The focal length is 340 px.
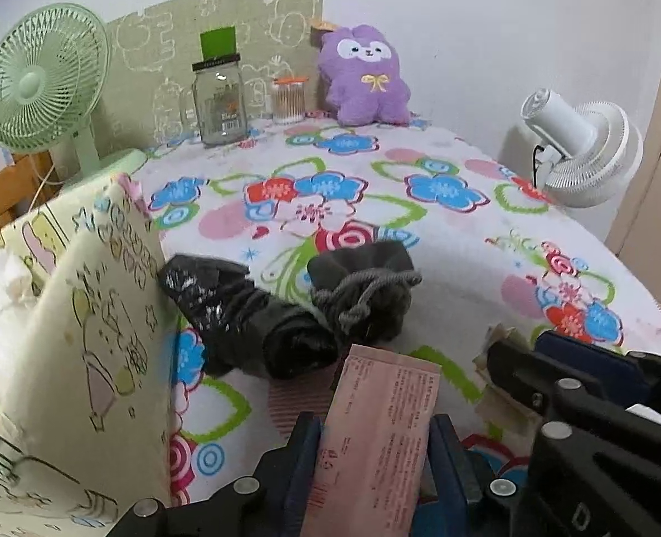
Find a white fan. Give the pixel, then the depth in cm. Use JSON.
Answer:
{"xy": [579, 150], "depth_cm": 55.9}

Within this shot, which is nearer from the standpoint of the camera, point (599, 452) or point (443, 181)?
point (599, 452)

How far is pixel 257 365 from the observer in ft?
0.478

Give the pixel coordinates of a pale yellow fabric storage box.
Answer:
[61, 333]

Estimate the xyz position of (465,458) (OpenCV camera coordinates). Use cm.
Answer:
(3.7, 5.1, 7.8)

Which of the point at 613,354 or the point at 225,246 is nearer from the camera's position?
the point at 613,354

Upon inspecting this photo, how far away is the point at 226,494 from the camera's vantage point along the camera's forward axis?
0.219 feet

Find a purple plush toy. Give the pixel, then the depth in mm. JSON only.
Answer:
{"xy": [365, 83], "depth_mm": 484}

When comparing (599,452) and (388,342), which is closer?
(599,452)

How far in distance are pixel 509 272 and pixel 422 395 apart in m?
0.142

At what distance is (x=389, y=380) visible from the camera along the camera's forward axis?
0.413 feet

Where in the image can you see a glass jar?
[220,97]

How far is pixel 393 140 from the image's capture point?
44.6 centimetres

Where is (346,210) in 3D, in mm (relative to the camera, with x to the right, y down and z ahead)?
(13, -49, 289)

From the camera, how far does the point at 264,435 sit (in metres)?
0.140

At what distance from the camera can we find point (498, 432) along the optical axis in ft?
0.427

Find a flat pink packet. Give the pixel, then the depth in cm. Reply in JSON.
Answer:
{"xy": [376, 462], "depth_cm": 10.0}

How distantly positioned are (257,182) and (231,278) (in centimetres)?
19.3

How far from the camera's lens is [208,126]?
464mm

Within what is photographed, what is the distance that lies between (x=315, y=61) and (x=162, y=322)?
58.3 cm

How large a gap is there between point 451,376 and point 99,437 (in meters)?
0.155

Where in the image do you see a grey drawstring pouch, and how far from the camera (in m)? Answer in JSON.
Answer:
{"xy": [368, 292], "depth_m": 0.153}

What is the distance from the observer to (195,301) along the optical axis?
164 mm
